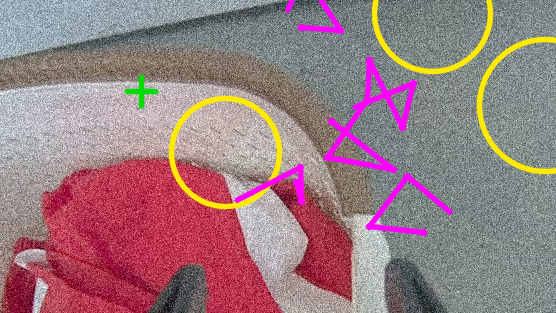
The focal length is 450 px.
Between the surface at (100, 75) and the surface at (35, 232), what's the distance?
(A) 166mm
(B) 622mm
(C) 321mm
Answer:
A
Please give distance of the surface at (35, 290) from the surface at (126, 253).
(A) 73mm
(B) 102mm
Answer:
B
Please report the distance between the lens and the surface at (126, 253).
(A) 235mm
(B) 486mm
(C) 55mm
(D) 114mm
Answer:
A
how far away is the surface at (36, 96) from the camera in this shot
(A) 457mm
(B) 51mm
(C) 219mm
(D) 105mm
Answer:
C
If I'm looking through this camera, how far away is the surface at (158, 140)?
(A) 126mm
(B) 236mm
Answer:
B
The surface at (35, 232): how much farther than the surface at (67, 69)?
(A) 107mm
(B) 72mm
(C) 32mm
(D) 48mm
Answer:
A
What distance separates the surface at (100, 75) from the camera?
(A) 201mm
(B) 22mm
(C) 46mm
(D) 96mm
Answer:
A
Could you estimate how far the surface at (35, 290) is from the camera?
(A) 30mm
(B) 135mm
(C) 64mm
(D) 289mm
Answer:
D
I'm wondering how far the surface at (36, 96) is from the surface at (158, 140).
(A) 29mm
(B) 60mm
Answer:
B
